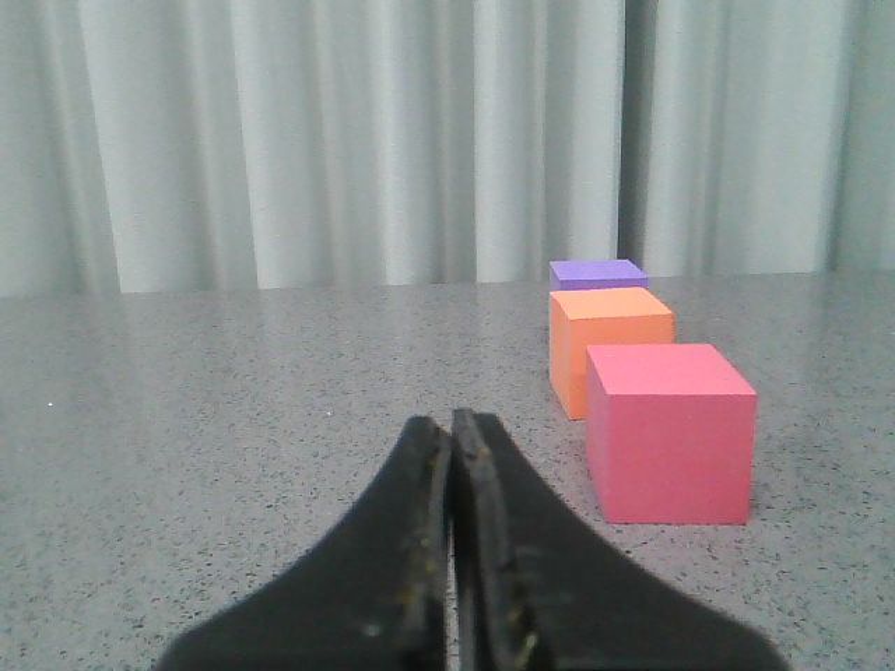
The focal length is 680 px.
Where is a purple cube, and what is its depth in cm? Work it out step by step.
Pixel: (607, 273)
Endpoints: (551, 275), (643, 273)
Size in pixels = √((643 - 551)² + (275 - 273)²) = 92 px
Actual size ≈ 6.4 cm
Distance = focal length · actual size / size in pixels = 680 · 6.4 / 92 = 47.3 cm
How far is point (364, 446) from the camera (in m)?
0.38
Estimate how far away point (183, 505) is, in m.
0.33
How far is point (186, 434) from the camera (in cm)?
39.8
